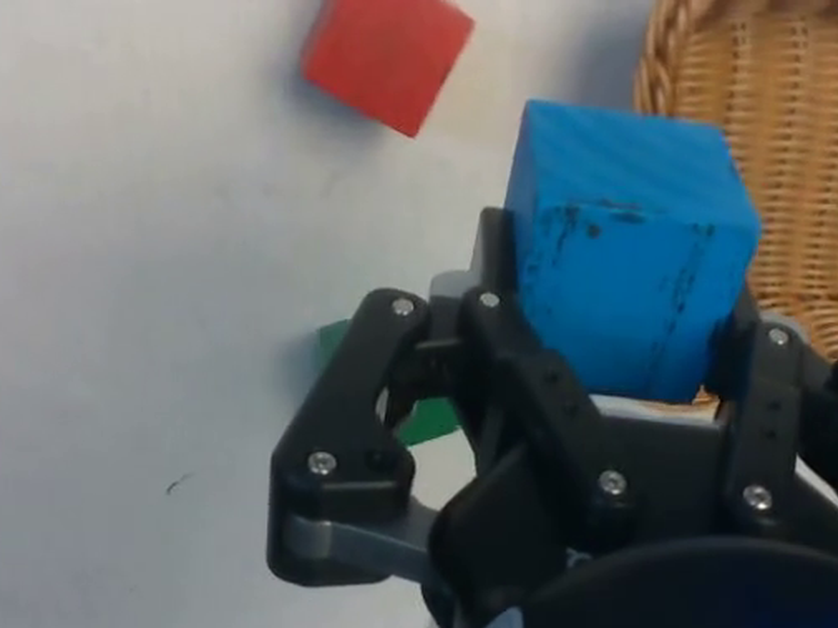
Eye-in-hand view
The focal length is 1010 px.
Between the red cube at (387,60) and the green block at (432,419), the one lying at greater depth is the green block.
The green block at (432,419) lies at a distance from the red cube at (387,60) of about 0.15 m.
